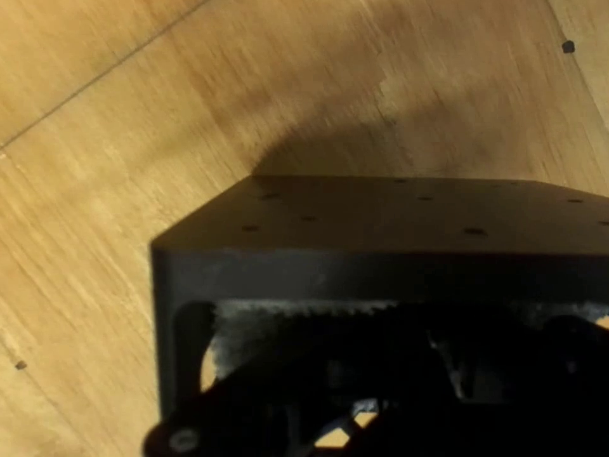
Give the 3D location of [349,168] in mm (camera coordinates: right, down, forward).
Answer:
(21, -28, 215)

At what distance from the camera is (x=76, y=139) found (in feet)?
0.712

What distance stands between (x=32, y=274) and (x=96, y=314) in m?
0.035

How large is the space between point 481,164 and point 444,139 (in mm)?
21

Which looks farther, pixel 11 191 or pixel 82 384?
pixel 82 384

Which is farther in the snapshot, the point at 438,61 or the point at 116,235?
the point at 116,235

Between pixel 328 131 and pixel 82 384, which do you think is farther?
pixel 82 384

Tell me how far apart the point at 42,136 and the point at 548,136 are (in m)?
0.230

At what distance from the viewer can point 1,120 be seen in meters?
0.216

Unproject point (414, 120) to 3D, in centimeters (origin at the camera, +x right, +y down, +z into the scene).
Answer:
(5.0, -4.9, 20.9)

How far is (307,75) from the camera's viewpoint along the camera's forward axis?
207mm

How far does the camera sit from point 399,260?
0.086 metres

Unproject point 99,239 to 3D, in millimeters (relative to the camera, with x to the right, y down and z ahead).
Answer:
(-96, 5, 227)

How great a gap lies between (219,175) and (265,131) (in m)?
0.030

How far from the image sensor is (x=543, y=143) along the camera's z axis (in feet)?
0.686

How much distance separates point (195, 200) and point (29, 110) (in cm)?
8.1

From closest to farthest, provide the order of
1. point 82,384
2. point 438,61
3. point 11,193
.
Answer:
1. point 438,61
2. point 11,193
3. point 82,384

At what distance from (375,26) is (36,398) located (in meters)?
0.246

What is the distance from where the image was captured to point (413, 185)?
0.619 feet

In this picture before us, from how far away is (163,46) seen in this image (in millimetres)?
207

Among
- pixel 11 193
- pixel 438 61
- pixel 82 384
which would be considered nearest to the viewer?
pixel 438 61

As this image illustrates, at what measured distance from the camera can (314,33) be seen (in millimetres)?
203

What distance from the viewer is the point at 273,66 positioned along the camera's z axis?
0.678 feet
